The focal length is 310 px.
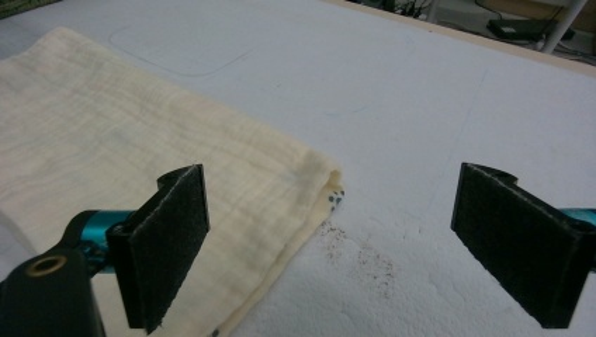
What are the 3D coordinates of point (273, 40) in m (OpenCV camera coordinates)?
(-0.026, -0.134, 0.319)

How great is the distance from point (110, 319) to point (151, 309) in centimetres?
9.1

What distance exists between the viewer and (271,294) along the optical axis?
0.146 m

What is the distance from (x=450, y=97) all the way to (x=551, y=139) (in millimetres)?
78

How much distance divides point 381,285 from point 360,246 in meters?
0.022

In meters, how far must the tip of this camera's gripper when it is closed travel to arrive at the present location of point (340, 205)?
0.073

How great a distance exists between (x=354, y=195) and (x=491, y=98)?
0.551 feet

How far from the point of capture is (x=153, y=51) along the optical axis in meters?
0.297

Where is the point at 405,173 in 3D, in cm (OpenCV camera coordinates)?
(7.0, 0.4, 19.9)

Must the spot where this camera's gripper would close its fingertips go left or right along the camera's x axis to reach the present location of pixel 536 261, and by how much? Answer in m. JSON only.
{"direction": "right", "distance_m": 0.044}

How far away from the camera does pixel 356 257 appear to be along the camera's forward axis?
0.523ft

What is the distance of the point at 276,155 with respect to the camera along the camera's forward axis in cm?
20.7

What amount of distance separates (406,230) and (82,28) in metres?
0.381

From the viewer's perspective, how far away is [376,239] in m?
0.167

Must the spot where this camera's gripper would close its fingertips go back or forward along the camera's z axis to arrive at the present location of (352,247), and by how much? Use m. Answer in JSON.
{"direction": "forward", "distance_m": 0.051}

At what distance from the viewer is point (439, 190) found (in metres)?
0.191

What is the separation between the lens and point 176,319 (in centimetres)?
13.7

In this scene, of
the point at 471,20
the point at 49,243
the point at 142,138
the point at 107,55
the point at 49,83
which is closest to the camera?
the point at 49,243

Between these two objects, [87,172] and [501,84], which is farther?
[501,84]

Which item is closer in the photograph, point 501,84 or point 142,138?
point 142,138

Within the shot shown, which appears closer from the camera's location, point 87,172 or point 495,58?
point 87,172

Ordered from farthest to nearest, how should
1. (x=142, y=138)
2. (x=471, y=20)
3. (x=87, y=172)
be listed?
(x=471, y=20)
(x=142, y=138)
(x=87, y=172)

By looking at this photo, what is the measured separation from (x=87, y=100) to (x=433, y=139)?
270mm

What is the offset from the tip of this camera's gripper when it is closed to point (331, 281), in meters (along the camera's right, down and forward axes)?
(0.008, 0.050, 0.038)

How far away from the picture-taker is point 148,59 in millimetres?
286

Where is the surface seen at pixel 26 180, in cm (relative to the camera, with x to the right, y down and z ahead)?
(-16.8, 0.8, 18.7)

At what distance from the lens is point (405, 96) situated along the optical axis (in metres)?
0.258
